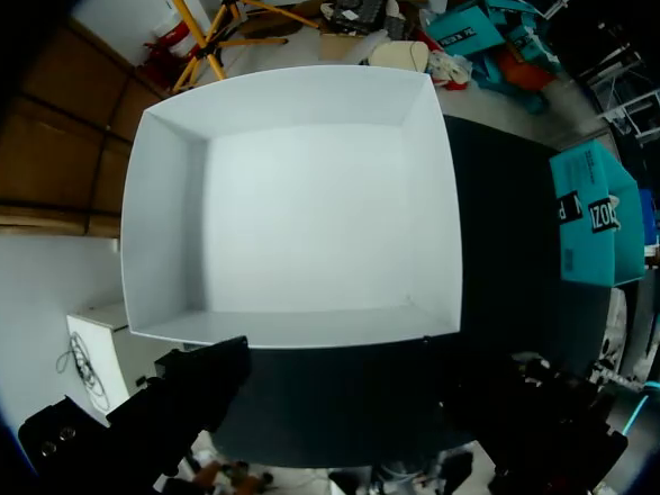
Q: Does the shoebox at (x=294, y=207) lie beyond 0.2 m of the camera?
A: Yes.
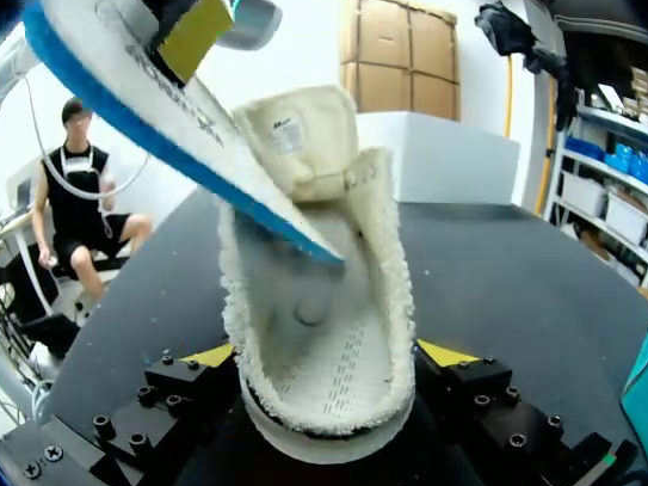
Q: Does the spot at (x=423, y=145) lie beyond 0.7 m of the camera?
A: No.
